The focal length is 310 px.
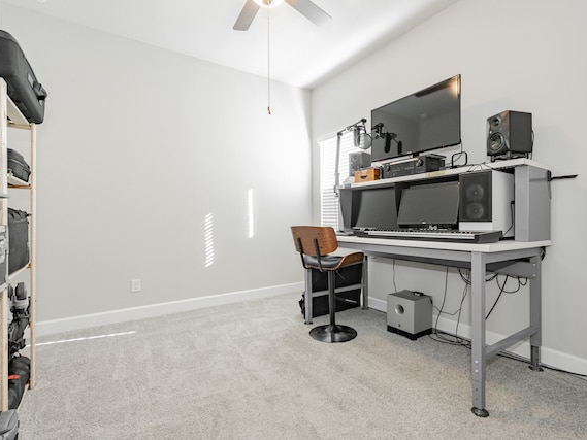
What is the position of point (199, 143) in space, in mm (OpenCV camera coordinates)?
(-1007, -825, 3431)

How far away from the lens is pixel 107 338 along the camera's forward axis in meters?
2.62

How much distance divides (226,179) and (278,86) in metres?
1.41

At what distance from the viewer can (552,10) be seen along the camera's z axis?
188cm

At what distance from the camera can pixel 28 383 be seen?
1.84 metres

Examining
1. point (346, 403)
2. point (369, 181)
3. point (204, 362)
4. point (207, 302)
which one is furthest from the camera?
point (207, 302)

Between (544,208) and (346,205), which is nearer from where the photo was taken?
(544,208)

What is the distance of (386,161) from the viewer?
9.43ft

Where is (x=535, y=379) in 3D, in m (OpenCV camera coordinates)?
(1.42, 0.94, 1.76)

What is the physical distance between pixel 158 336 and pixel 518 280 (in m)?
2.77

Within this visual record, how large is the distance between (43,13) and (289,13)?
2065mm

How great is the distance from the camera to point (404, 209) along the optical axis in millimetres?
2449

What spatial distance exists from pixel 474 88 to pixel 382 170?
0.91 m

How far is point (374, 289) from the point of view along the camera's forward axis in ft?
10.7

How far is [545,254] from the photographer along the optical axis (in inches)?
76.3

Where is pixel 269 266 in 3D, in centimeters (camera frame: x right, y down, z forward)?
(-28, 57, 386)

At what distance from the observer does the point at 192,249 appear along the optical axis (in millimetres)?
3387

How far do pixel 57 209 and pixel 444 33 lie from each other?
359cm

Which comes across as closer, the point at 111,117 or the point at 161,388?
the point at 161,388

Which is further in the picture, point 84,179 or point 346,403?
point 84,179

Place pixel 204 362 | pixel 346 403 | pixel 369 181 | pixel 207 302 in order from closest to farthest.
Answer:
pixel 346 403
pixel 204 362
pixel 369 181
pixel 207 302

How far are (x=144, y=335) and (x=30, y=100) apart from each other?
1.86 meters

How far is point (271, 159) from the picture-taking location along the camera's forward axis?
3.90 metres
